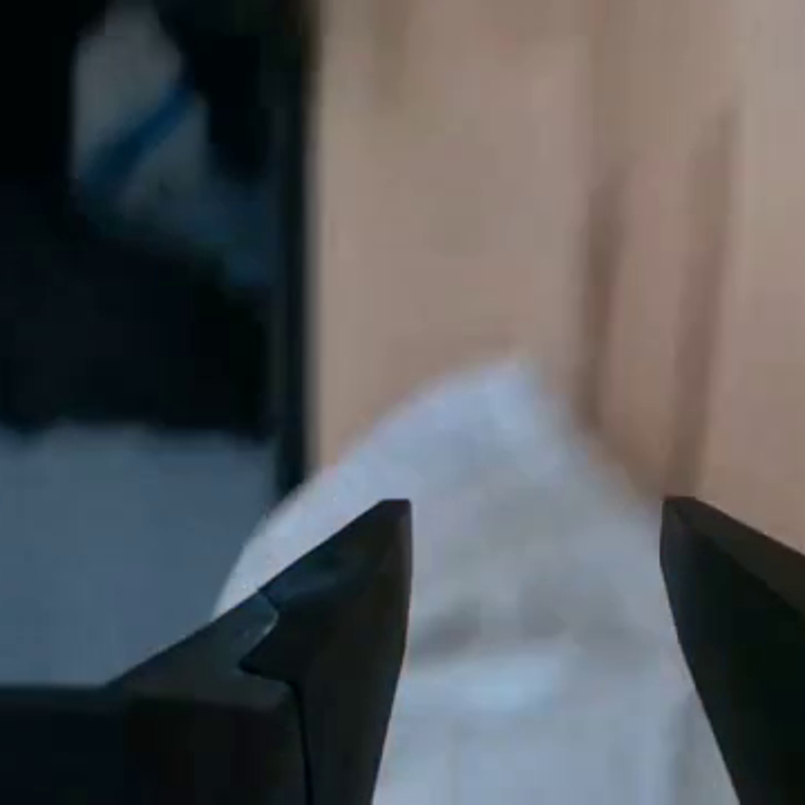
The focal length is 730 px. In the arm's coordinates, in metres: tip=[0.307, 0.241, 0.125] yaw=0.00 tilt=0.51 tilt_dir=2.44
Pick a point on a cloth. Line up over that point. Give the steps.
Cloth: pixel (548, 714)
Spot straight below the gripper: (668, 450)
Offset right in the picture ≈ -0.037 m
Offset up in the picture ≈ -0.089 m
Picture right, in the arm's axes = (cos(yaw), sin(yaw)) = (cos(0.00), sin(0.00)) = (1.000, 0.000)
Picture up, in the arm's axes = (-sin(yaw), cos(yaw)) = (0.000, 1.000)
Move = offset right × picture right + offset up × picture up = -0.037 × (1.000, 0.000) + (-0.089) × (0.000, 1.000) = (-0.037, -0.089) m
Goal = tip + move = (0.307, 0.241) + (-0.037, -0.089) = (0.270, 0.152) m
Distance to move = √((-0.037)² + (-0.089)²) = 0.096 m
Lined up before the move (within 0.02 m)? 0.096 ≥ 0.02, so no
